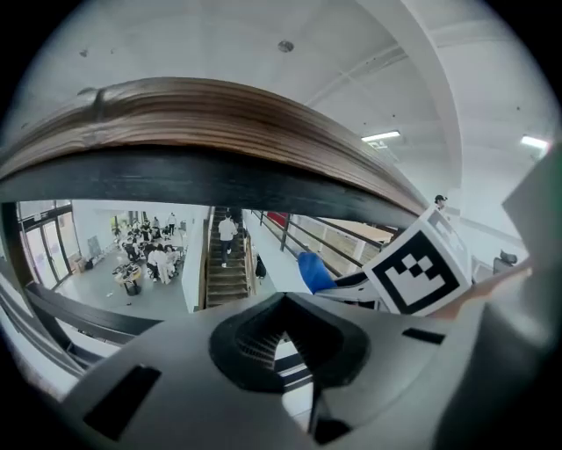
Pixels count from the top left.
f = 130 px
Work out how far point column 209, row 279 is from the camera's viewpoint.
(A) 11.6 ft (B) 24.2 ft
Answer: (A)
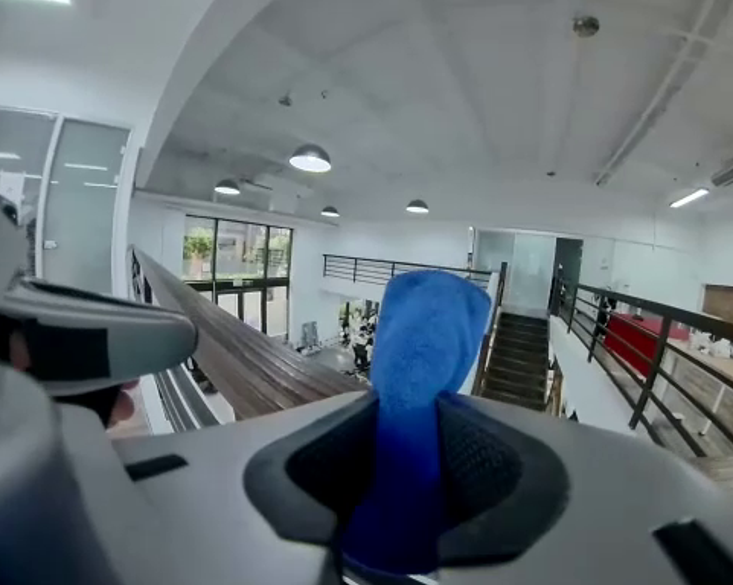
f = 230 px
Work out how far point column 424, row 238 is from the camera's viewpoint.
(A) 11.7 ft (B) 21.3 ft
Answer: (B)
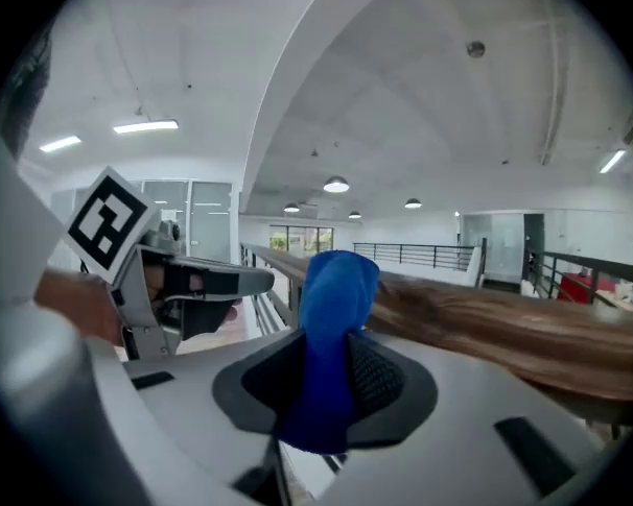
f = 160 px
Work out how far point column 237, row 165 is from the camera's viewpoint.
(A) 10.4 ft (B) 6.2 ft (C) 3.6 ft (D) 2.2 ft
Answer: (A)
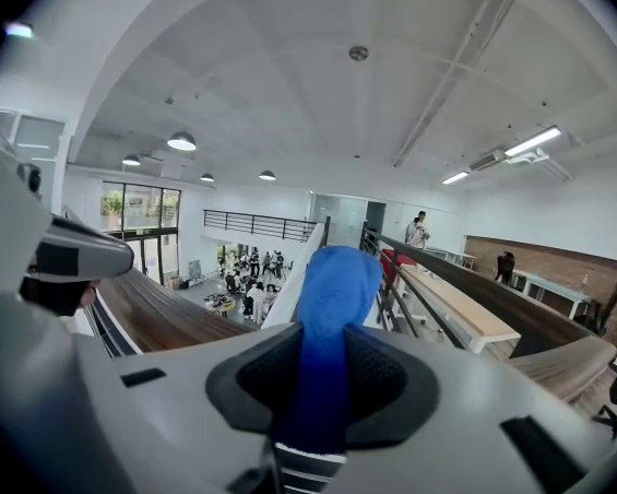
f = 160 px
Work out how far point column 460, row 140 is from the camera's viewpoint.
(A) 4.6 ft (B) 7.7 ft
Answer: (B)
